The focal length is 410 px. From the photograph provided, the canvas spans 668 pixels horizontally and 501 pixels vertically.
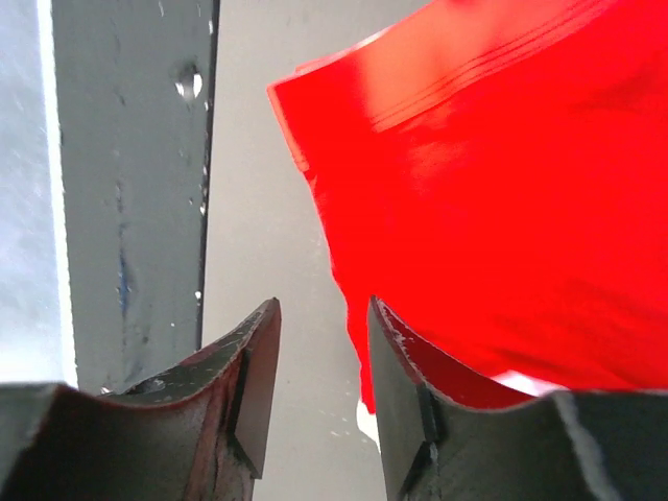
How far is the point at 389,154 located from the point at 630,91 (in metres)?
0.085

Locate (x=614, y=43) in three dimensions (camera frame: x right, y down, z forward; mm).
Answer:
(89, -67, 129)

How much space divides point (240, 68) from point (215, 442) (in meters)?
0.189

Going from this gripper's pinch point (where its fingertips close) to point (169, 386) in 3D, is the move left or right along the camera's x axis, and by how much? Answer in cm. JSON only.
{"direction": "left", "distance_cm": 2.6}

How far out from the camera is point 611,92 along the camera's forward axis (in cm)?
13.7

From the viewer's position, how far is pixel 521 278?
16.4 cm

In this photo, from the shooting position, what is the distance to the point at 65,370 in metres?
0.323

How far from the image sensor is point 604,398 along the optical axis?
0.113 feet

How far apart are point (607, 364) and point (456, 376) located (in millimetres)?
113

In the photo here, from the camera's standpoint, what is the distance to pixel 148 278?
0.859 feet

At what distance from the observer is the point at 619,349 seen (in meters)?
0.155

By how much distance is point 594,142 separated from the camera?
5.68 inches

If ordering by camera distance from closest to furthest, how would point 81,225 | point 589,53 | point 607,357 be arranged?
point 589,53 → point 607,357 → point 81,225

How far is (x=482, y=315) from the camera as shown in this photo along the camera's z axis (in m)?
0.172

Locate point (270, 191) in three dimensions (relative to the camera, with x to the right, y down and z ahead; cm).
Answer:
(-3.3, -3.3, 21.4)

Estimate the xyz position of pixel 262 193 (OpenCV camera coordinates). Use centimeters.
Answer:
(-3.8, -3.2, 21.6)

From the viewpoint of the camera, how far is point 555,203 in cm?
15.3

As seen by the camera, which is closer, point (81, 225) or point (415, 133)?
point (415, 133)

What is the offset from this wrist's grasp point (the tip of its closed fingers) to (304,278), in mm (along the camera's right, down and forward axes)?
(-12, -7, 69)

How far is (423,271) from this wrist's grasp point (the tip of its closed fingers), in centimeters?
5.3

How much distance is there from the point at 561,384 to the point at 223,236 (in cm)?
18.0

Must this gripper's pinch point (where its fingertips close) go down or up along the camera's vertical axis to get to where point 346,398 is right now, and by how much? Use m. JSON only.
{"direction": "down", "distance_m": 0.059}

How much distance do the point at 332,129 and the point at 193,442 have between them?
0.146 m

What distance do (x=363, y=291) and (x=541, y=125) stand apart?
10.0 centimetres

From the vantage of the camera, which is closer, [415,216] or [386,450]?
[386,450]

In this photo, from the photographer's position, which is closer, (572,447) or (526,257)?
(572,447)

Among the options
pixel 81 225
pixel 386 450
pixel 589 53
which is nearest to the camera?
pixel 386 450
